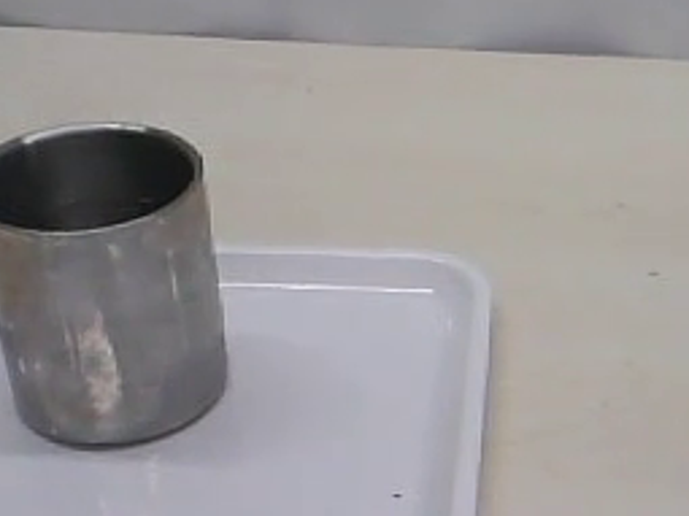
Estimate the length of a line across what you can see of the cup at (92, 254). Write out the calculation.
Actual size ≈ 10.6 cm
Edges: (74, 125), (119, 443)
Apparent size = √((119 − 74)² + (443 − 125)²) = 321 px
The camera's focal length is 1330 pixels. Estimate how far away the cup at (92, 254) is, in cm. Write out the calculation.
Distance = focal length × actual size / apparent size = 1330 × 10.6 / 321 = 43.9 cm
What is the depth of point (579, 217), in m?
0.57
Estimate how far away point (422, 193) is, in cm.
58.2
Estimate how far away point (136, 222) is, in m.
0.39
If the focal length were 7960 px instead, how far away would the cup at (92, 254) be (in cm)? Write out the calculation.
Distance = focal length × actual size / apparent size = 7960 × 10.6 / 321 = 262.9 cm
